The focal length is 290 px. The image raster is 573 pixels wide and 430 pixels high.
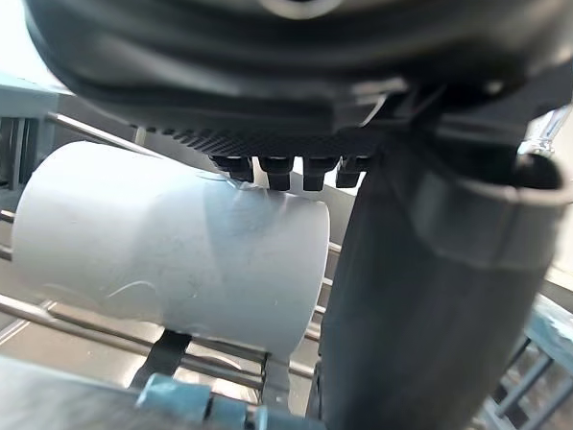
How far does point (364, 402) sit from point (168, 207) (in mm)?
86

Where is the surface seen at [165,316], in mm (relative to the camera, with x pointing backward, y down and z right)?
(-106, 38, -45)

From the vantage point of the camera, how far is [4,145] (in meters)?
0.178

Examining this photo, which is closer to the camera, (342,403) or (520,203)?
(520,203)

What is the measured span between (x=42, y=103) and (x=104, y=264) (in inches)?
6.50

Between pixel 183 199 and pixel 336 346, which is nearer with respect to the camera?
pixel 336 346

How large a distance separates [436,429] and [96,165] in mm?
131

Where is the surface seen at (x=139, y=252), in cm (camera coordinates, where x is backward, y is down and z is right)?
(-10.3, 1.4, -5.2)

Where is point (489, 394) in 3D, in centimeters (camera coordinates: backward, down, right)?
(-5.7, 3.8, 4.2)

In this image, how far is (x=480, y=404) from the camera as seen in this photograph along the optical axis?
0.190 feet

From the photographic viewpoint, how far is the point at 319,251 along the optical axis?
107 millimetres

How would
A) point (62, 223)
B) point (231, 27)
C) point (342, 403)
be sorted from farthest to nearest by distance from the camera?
point (62, 223) → point (342, 403) → point (231, 27)

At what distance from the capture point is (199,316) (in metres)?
0.105

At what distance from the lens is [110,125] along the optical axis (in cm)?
29.0

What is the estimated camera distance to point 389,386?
5.8 cm

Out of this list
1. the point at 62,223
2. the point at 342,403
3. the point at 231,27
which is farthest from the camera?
the point at 62,223

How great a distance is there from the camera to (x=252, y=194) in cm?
11.3

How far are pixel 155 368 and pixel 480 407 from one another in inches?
3.85

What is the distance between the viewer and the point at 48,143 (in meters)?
0.206

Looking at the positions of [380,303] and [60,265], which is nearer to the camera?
[380,303]

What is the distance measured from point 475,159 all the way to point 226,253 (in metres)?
0.080

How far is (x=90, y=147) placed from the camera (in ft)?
0.379
